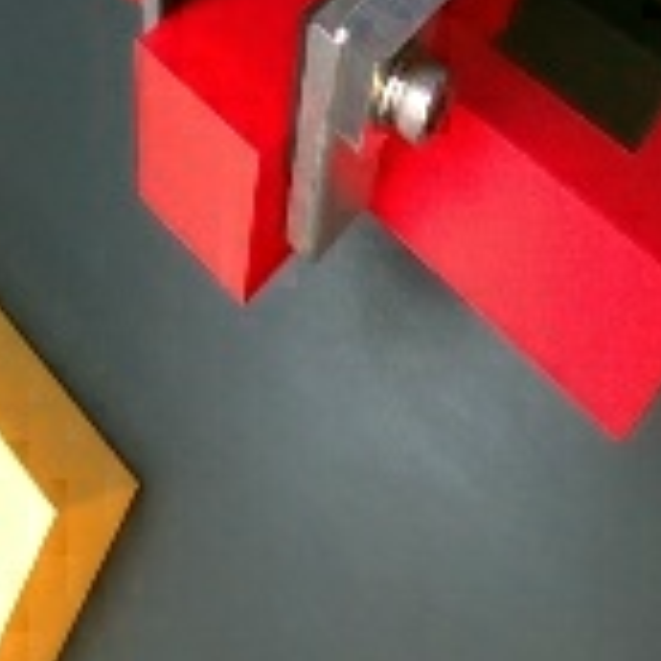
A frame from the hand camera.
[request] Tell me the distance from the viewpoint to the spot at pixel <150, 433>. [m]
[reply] 0.28 m
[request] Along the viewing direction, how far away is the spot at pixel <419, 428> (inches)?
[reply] 10 in
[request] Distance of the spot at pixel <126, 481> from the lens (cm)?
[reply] 27 cm
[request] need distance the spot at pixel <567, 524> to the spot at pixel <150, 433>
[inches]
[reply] 6 in
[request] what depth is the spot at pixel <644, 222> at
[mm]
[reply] 139 mm
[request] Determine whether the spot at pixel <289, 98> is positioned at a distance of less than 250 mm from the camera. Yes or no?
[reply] Yes
